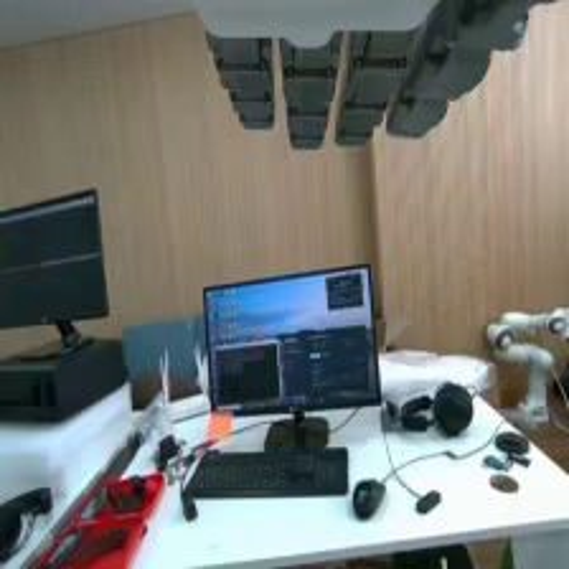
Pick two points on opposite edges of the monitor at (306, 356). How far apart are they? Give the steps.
Physical size ≈ 52.8 cm
Opposite edges: (210, 364), (374, 351)
Apparent size = √((374 − 210)² + (364 − 351)²) = 165 px
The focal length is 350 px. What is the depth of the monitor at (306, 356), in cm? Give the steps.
Depth = focal length × physical size / apparent size = 350 × 52.8 / 165 = 112.0 cm
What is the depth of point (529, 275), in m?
2.605
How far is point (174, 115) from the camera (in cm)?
284.0
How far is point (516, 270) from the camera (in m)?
2.593
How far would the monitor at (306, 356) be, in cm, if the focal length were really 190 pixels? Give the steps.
Depth = focal length × physical size / apparent size = 190 × 52.8 / 165 = 60.8 cm
